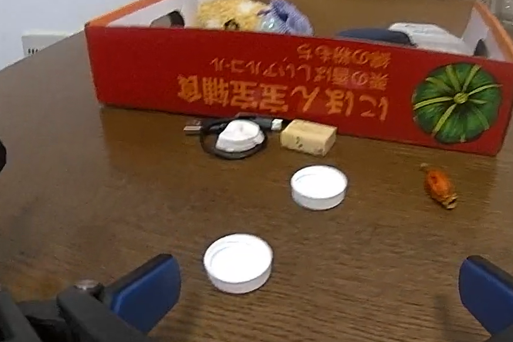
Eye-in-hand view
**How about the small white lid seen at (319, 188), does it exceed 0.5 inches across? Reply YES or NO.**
YES

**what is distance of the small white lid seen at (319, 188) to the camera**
The camera is 24.1 centimeters from the small white lid seen at (319, 188).

